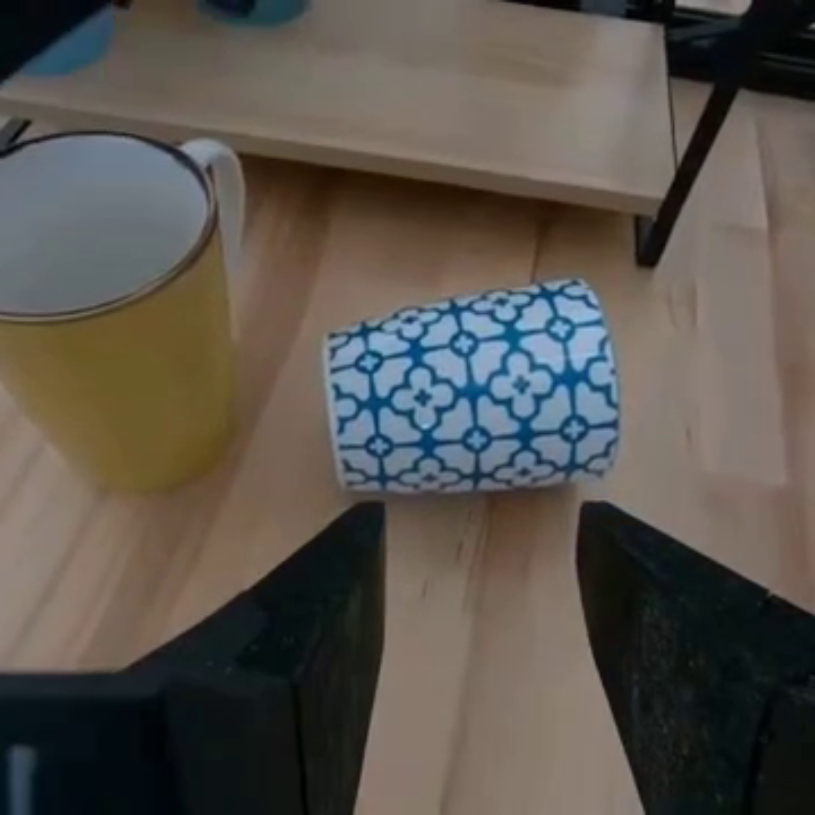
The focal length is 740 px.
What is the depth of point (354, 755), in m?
0.083
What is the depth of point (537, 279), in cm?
40.9
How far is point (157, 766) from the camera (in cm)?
3.5
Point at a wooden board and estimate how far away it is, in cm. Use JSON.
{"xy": [483, 93], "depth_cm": 43.7}
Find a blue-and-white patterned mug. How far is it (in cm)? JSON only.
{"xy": [474, 406], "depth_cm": 26.5}
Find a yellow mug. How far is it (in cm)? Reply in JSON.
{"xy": [75, 256], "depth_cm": 24.8}
